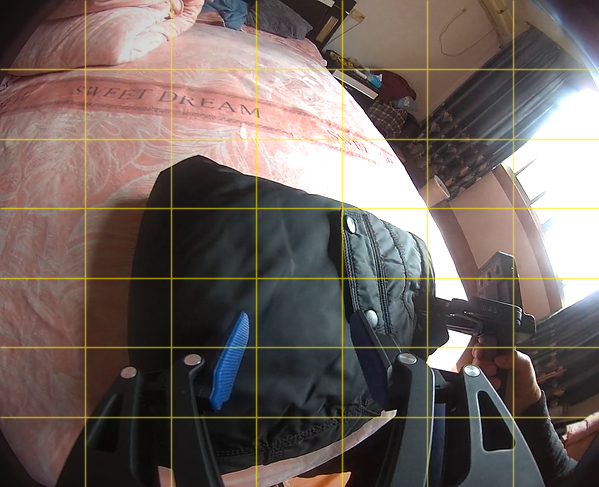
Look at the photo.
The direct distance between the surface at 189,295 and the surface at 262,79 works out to 632 mm.
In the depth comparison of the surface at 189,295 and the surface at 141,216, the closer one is the surface at 189,295.
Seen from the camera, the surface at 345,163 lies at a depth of 479 mm.
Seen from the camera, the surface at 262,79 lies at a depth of 504 mm.
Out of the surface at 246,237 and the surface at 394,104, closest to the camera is the surface at 246,237.
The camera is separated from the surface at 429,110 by 2024 mm.
